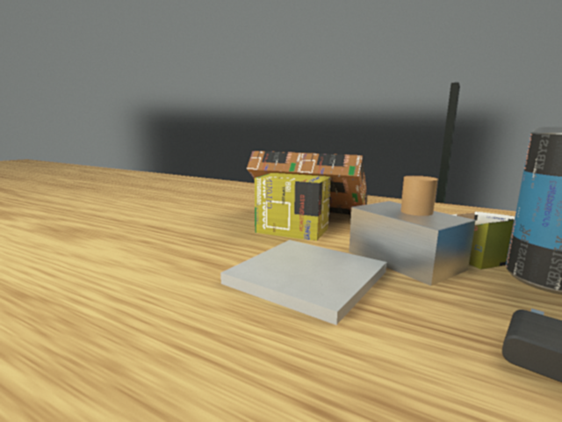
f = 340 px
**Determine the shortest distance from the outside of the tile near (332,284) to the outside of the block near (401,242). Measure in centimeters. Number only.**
0.9

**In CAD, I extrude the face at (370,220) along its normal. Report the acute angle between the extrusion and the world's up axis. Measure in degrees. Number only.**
90

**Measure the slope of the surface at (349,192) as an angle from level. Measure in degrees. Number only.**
38

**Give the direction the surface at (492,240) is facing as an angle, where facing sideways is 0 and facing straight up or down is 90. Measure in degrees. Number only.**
0

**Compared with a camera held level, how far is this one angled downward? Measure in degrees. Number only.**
14

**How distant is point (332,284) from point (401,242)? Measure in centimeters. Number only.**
7.9

